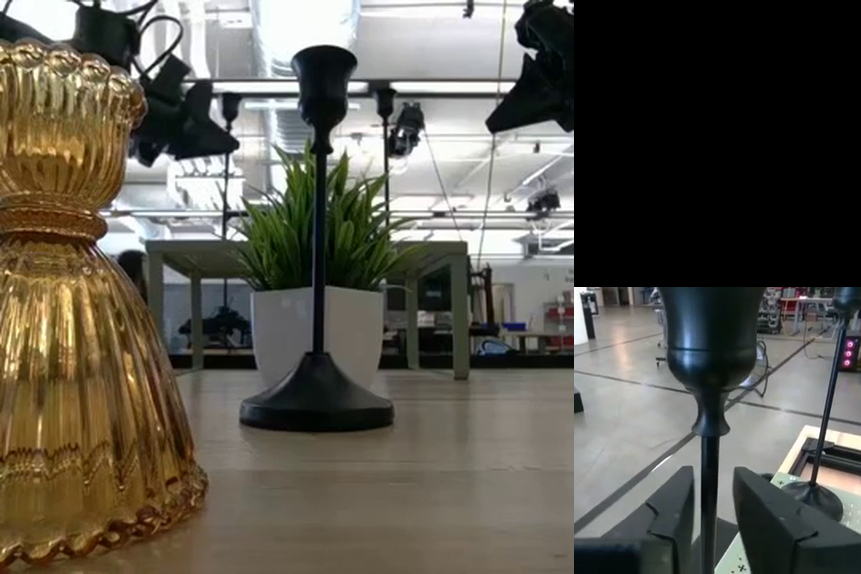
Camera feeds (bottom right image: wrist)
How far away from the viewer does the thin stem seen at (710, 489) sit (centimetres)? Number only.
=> 9.9
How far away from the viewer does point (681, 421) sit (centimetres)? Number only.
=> 273.7
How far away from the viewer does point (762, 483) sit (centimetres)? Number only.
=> 9.1
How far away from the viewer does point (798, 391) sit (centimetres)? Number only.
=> 343.4
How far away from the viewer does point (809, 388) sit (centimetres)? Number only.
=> 349.1
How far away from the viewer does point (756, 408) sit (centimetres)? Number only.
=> 299.9
